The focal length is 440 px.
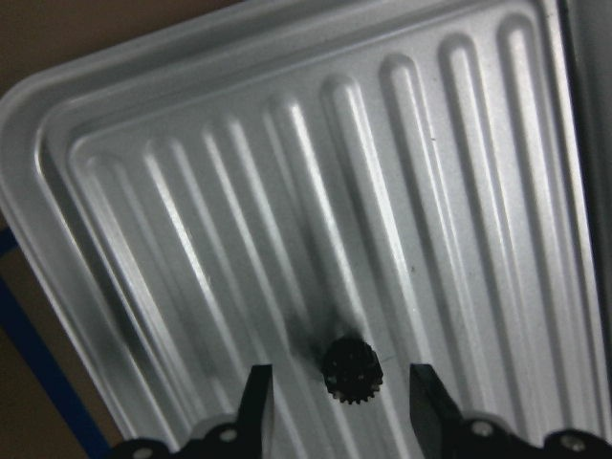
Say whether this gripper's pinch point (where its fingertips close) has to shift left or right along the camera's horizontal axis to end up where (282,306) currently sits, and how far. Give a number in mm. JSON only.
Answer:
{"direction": "left", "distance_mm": 21}

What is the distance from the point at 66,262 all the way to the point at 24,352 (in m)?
0.043

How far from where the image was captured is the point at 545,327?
6.92 inches

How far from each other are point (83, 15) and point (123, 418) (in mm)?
139

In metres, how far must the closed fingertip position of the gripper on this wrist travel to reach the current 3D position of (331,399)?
0.019

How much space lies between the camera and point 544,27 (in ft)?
0.475

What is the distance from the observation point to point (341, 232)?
0.517 feet

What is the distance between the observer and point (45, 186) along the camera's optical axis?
143 mm

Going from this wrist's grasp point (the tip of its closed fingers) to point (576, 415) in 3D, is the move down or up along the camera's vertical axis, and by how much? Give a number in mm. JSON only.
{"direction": "down", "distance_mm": 22}

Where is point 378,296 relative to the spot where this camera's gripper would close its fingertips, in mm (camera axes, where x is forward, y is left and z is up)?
(6, -14, 33)

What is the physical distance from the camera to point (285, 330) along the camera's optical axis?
0.545ft

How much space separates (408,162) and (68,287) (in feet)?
0.399

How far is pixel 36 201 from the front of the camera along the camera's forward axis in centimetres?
14.1

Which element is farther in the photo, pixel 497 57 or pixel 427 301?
pixel 427 301

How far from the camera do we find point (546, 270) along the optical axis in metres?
0.169

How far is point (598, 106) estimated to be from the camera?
0.498ft

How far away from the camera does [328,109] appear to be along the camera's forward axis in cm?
14.6

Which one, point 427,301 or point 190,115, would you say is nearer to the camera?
point 190,115

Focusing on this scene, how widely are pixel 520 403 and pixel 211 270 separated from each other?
0.138 metres

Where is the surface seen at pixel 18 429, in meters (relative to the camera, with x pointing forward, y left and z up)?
(0.169, 0.111, -0.077)

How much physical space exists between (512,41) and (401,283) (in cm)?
9.0

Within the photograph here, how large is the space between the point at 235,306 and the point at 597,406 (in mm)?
160

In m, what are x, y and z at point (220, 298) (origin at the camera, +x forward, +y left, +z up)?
(0.160, 0.032, -0.025)

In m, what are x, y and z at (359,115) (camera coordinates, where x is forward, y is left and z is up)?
(0.147, -0.017, 0.038)
